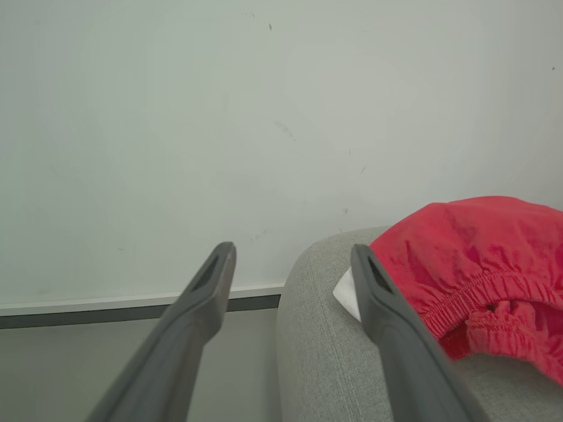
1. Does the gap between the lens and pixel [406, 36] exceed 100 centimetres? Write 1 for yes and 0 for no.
0
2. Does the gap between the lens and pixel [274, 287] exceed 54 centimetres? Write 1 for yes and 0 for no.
1
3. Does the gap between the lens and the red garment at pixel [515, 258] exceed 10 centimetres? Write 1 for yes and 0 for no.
1
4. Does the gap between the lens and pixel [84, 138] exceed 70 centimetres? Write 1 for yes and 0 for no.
0
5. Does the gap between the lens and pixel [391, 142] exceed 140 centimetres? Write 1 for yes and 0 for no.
0
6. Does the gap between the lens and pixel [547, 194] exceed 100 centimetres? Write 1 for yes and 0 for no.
0
